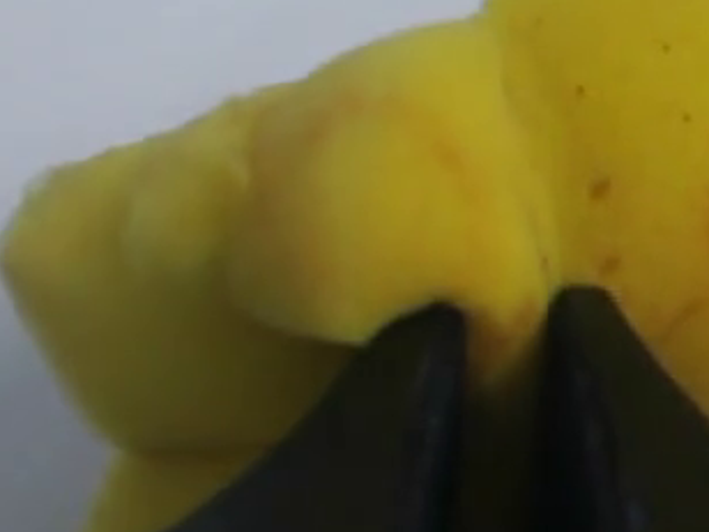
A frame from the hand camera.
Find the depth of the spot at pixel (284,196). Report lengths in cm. about 12 centimeters
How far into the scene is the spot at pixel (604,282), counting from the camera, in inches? about 5 inches
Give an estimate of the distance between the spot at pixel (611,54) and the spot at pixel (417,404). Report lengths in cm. about 6 centimeters
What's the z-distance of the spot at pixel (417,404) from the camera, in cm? about 9 centimeters
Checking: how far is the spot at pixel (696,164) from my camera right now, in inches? about 5 inches
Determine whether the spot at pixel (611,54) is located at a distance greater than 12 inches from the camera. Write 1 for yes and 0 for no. 0
